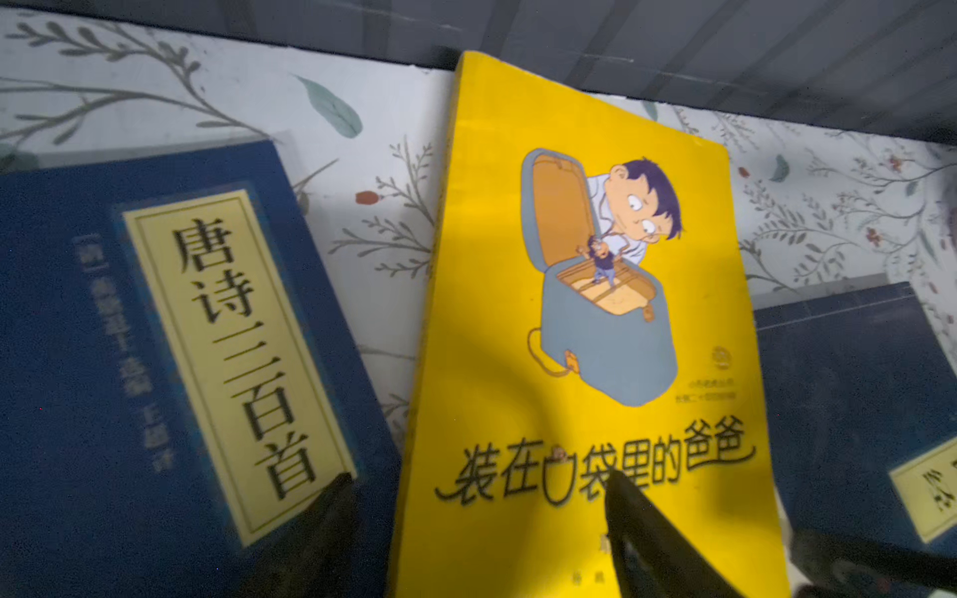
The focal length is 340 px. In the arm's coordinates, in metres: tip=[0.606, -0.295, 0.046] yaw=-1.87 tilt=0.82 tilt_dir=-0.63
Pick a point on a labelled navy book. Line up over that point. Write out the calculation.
Labelled navy book: pixel (155, 363)
Where the gripper would land: (476, 486)
Offset right in the picture ≈ -0.084 m
Offset up in the picture ≈ 0.031 m
Picture right, in the arm's axes = (cos(yaw), sin(yaw)) = (cos(-1.87), sin(-1.87)) = (-0.295, -0.956)
Picture up, in the arm's axes = (-sin(yaw), cos(yaw)) = (0.956, -0.295)
Move = offset right × picture right + offset up × picture up = -0.084 × (-0.295, -0.956) + 0.031 × (0.956, -0.295) = (0.054, 0.071) m
New position = tip + move = (0.606, -0.295) + (0.054, 0.071) = (0.660, -0.224) m
Distance to move = √(0.054² + 0.071²) = 0.089 m
Lined up already (within 0.02 m)? 0.089 ≥ 0.02, so no
